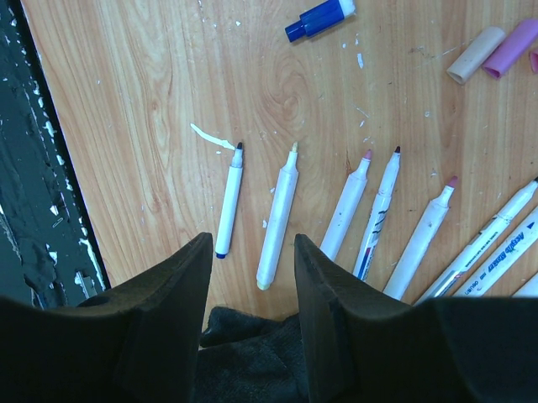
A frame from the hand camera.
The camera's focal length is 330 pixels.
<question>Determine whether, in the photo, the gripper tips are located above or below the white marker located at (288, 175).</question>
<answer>Below</answer>
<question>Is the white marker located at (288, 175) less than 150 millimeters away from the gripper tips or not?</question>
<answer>Yes</answer>
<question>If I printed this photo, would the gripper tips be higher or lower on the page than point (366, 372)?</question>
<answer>Higher</answer>
